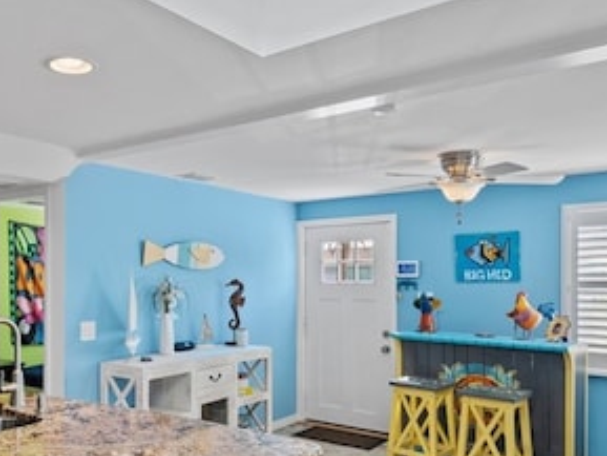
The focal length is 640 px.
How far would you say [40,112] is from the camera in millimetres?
2833

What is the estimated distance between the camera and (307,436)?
565 cm

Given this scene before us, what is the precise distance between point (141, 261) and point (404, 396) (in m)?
2.12

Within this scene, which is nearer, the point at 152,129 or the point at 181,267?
the point at 152,129

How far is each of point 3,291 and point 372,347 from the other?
3271 millimetres

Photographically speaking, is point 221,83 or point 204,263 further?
point 204,263

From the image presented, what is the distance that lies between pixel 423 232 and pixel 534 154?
165 centimetres

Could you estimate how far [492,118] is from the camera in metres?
3.34

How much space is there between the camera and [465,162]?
4056mm

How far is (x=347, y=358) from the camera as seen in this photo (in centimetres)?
604

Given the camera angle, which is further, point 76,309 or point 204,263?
point 204,263

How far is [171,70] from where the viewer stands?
93.2 inches

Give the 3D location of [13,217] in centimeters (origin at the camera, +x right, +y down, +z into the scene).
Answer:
(-219, -9, 456)

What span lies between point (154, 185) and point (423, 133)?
76.8 inches

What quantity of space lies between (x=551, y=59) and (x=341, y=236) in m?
3.95

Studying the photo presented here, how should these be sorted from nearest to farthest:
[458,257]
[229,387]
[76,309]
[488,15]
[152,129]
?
[488,15], [152,129], [76,309], [229,387], [458,257]

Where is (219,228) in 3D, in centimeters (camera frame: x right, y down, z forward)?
(-71, 1, 527)

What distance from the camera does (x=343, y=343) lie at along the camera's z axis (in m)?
6.08

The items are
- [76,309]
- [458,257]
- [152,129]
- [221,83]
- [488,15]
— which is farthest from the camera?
[458,257]

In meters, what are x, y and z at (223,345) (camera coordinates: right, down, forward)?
(-0.66, 0.96, 5.09)

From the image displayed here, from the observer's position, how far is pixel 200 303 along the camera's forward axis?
503cm

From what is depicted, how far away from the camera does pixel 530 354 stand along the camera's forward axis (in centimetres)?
488

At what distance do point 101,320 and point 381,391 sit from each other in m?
2.88
